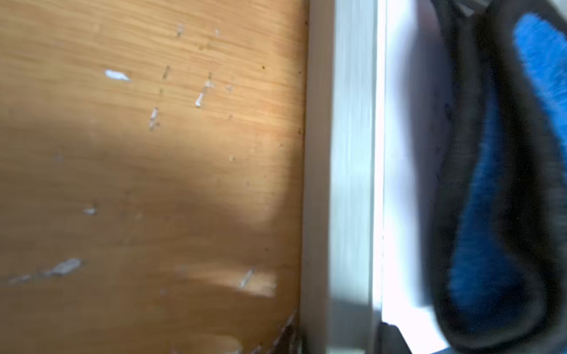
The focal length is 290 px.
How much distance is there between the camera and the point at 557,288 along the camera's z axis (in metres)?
0.064

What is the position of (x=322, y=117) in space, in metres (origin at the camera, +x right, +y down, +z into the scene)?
(0.012, -0.017, 0.086)

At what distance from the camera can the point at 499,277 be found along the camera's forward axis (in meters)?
0.080

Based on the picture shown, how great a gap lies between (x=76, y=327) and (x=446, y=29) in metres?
0.144

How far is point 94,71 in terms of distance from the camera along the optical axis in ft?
0.274

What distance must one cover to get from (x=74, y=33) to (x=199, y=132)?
1.43 inches

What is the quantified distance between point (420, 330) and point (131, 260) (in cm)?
9.9

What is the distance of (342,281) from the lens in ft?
0.260

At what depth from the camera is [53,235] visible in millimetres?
81

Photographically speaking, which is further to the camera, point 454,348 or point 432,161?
point 432,161

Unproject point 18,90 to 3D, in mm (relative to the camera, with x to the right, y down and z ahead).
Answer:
(-61, -19, 79)

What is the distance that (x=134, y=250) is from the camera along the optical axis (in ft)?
0.280

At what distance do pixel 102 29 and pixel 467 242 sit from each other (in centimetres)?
11.9

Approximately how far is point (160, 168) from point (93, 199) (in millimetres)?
17

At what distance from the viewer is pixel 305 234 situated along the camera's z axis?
0.303 ft

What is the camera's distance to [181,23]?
90 mm

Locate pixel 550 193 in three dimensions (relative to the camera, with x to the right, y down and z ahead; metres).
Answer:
(0.074, 0.004, 0.069)

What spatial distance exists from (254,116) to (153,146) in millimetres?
30

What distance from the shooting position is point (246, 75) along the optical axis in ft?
0.311

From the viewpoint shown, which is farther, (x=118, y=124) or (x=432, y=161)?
(x=432, y=161)
